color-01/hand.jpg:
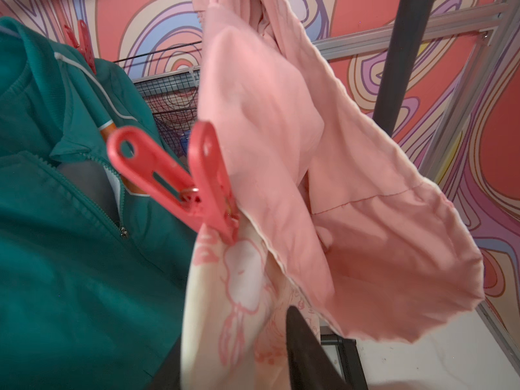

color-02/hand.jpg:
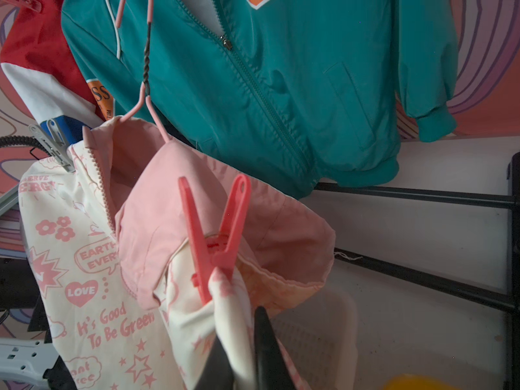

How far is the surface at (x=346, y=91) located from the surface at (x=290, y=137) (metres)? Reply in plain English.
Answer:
They're about 0.102 m apart.
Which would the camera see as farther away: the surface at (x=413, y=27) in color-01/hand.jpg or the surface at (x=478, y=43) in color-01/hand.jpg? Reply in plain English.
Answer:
It would be the surface at (x=478, y=43) in color-01/hand.jpg.
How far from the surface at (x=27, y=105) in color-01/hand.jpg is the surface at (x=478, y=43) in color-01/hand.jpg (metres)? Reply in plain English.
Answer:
Around 0.751 m.
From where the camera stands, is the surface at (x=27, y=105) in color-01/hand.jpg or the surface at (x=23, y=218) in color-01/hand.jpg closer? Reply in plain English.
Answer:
The surface at (x=23, y=218) in color-01/hand.jpg, it seems.
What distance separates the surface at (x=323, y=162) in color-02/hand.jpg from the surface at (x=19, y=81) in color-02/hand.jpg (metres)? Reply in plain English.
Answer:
Looks like 0.457 m.
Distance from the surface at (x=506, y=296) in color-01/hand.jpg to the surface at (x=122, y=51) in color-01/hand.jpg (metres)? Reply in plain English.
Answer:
Approximately 0.959 m.
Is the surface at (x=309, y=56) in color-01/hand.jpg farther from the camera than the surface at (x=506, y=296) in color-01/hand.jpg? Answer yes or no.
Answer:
No
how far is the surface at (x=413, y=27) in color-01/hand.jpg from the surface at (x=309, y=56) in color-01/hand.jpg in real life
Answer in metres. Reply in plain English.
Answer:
About 0.094 m.
